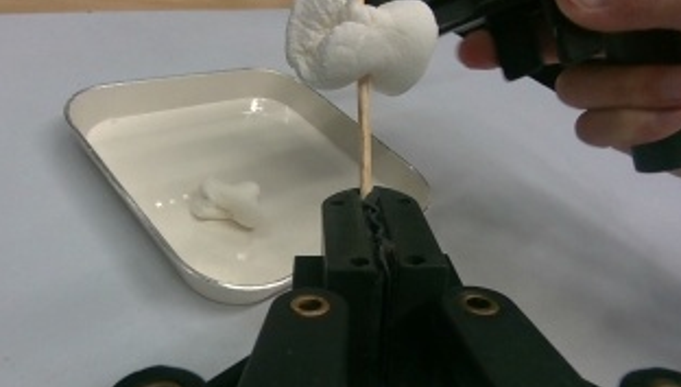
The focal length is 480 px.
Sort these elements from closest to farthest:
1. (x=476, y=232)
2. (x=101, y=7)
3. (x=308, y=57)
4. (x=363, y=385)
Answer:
(x=363, y=385) < (x=308, y=57) < (x=476, y=232) < (x=101, y=7)

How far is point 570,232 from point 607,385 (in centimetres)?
11.6

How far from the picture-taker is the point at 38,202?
0.639 feet

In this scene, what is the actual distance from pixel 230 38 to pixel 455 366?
0.363m

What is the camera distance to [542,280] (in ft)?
0.858

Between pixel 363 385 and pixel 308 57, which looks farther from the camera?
pixel 308 57

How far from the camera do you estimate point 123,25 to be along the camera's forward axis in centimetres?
34.3

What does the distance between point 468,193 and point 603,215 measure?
0.367ft

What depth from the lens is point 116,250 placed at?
189mm

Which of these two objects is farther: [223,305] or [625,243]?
[625,243]

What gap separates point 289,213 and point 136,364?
0.341ft

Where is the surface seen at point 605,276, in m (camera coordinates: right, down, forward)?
(0.157, 0.049, 0.284)

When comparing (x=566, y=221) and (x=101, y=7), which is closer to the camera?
(x=566, y=221)

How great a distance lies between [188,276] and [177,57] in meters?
0.208

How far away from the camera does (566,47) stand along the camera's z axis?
0.185 metres

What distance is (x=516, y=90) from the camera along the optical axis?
0.489 m

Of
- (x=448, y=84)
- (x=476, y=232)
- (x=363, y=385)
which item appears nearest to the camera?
(x=363, y=385)

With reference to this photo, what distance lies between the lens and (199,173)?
0.238 meters

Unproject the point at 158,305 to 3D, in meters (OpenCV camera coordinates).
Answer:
(-0.069, 0.042, 0.175)

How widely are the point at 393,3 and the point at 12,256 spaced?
163mm

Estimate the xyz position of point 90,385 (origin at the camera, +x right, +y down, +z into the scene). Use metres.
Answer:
(-0.080, 0.061, 0.145)

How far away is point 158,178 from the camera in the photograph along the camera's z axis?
227mm

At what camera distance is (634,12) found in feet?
0.530
